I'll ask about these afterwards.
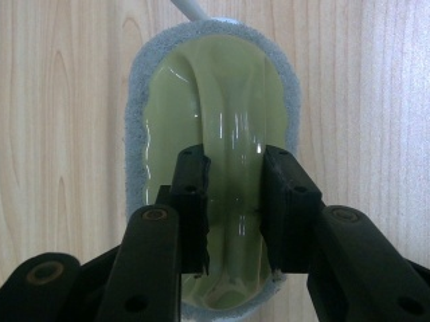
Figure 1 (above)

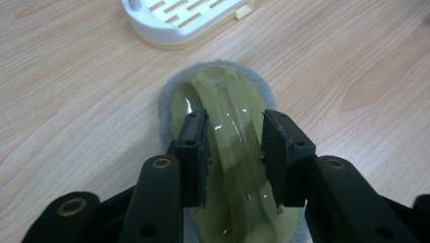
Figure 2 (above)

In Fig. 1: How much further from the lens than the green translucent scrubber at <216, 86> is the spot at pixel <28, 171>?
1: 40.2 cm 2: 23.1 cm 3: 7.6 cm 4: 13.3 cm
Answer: 4
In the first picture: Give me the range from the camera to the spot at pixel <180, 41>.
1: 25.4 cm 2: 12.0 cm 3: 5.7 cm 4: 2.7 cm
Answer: 2
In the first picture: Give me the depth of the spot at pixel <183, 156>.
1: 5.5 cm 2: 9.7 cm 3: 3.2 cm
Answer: 2
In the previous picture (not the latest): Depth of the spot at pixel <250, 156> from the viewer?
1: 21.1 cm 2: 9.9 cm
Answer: 2
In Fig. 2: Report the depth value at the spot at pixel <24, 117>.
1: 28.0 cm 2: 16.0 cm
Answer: 2
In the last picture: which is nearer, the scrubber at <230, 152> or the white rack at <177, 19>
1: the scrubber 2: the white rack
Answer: 1
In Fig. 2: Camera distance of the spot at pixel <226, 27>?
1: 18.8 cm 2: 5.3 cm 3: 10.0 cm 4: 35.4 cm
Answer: 1
